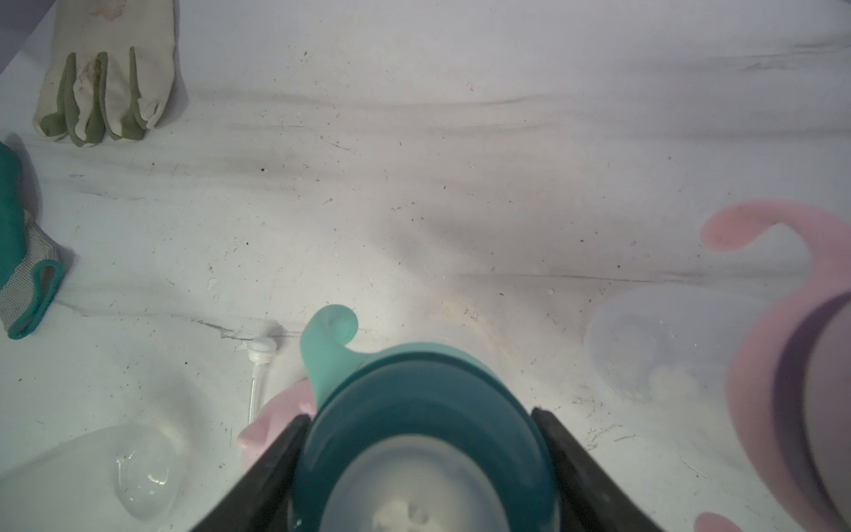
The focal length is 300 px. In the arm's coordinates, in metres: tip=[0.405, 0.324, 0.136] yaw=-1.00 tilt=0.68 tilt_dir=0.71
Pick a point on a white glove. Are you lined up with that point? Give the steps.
White glove: pixel (105, 68)
Where the gripper would land, going straight down: (422, 430)
Gap right in the image: about -0.314 m
Gap up in the image: about 0.250 m
Image right, in the arm's axes = (cos(yaw), sin(yaw)) = (cos(-1.00), sin(-1.00)) = (0.540, -0.841)
Image up, in the arm's axes = (-sin(yaw), cos(yaw)) = (0.841, 0.540)
Move = gap right * image right + gap up * image up = -0.314 * (0.540, -0.841) + 0.250 * (0.841, 0.540) = (0.041, 0.399) m
New position = tip + move = (0.405, 0.324) + (0.041, 0.399) = (0.446, 0.723) m
Distance to move = sqrt(0.041^2 + 0.399^2) = 0.401 m
Lined up (within 0.02 m)? 0.401 >= 0.02, so no
